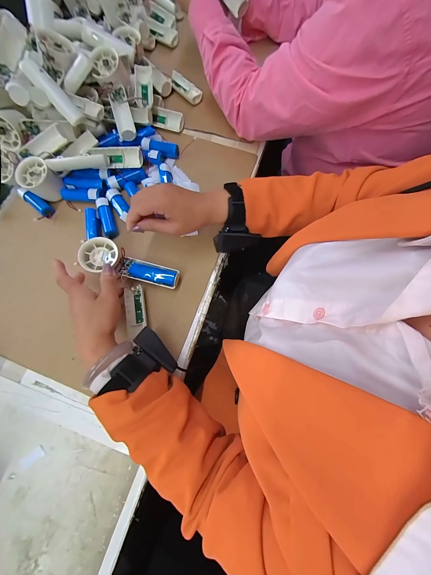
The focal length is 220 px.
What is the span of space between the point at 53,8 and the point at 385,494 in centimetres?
80.2

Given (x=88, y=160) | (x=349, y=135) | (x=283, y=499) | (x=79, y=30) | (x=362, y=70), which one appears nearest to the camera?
(x=283, y=499)

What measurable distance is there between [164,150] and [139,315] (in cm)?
31.6

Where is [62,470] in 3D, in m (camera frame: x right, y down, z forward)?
(-0.220, 0.262, 0.317)

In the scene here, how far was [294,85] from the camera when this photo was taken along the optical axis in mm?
295

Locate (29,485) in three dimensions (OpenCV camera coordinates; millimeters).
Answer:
(-265, 282, 315)

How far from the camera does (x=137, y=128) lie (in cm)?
43.2

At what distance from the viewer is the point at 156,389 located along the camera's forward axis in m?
0.26

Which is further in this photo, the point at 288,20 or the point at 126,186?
the point at 288,20

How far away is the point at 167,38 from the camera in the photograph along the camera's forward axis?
19.78 inches

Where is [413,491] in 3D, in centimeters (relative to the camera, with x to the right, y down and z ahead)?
(9.2, 9.5, 10.2)

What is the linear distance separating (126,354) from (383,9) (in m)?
0.45

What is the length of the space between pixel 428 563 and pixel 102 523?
1.251 feet

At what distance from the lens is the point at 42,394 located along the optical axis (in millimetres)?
342

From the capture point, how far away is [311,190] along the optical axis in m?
0.32

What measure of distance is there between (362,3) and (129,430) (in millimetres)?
495

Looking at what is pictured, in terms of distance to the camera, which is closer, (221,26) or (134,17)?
(221,26)

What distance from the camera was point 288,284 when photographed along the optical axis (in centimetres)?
24.7

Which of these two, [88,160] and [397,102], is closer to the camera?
[397,102]

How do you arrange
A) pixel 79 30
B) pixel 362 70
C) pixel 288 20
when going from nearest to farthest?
1. pixel 362 70
2. pixel 79 30
3. pixel 288 20

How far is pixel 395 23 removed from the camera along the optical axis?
219 mm

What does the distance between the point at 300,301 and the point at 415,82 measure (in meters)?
0.29

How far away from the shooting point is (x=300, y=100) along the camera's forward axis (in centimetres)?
30.4
